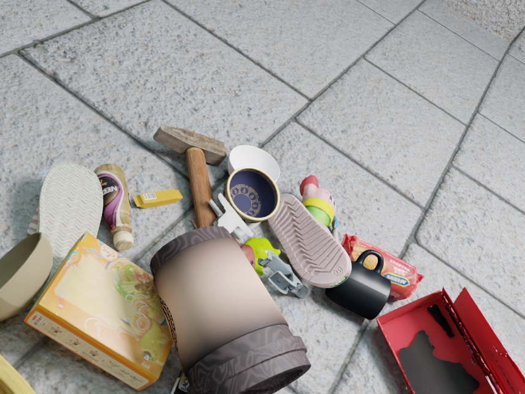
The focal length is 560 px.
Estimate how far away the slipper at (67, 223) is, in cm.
91.2
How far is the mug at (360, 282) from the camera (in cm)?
103.8
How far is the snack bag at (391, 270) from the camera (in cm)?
110.4
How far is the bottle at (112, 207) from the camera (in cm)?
98.1
